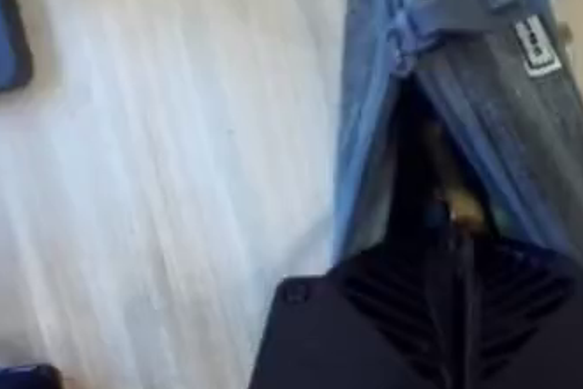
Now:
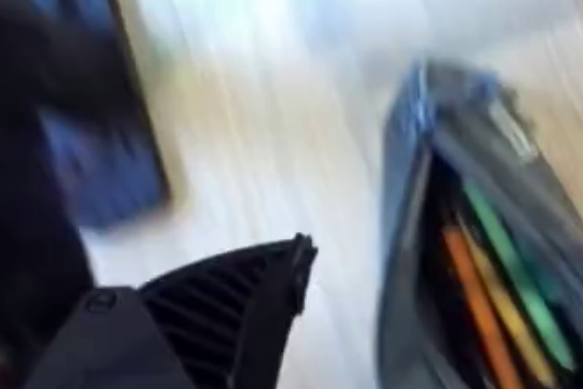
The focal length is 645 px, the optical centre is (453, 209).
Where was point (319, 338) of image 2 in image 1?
[233, 295]
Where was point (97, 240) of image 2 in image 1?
out of view
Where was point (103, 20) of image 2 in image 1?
out of view
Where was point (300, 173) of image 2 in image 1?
[220, 56]
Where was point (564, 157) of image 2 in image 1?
out of view
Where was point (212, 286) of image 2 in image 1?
on the gripper
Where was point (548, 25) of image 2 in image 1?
out of view
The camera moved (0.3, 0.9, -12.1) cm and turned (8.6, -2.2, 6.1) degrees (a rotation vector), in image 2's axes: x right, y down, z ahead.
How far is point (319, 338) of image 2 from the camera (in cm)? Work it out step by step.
Match in image 1: (233, 295)
Lens distortion: small
With the camera's turn undone = (233, 295) rotated by (-8.6, 2.2, -6.1) degrees = (269, 417)
Shift in y = 417 - 338 = 79 px
Pixels from centre = 417 - 209 = 208 px
Depth = (focal length * move down - pixels from centre * move ahead) / shift = (645 * 0.9 - 208 * (-12.1)) / 79 = (580.5 - (-2516.8)) / 79 = 3097.3 / 79 = 39.2 cm
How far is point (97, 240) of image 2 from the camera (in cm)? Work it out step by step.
Match in image 1: out of view, so can't triangulate
Depth by eye: about 43.2 cm
